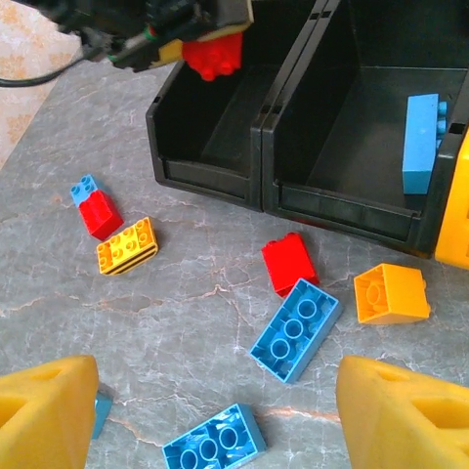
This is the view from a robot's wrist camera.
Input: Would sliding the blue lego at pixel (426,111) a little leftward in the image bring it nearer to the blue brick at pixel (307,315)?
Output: yes
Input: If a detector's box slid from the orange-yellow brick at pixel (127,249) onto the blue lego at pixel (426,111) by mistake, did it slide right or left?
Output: right
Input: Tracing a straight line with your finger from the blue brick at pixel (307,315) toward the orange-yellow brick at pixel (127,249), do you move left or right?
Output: left
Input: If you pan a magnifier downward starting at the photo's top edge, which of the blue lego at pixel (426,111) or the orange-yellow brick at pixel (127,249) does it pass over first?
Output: the blue lego
